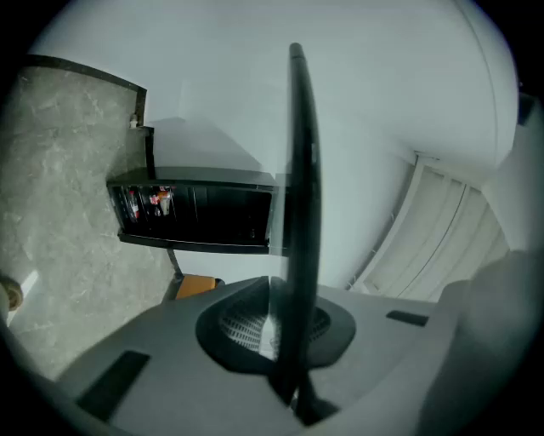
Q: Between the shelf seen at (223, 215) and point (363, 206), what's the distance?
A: About 134.2cm.
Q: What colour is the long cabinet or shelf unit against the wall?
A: Black
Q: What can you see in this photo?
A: A shelf unit with small items, a wall, a floor, pale vertical panels and a long dark upright object
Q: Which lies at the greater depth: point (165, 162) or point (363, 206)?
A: Farther: point (363, 206)
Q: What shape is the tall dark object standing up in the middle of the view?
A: It is long, thin and slightly curved, with a rounded tip.
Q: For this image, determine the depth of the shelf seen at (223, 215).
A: 91.7cm or so.
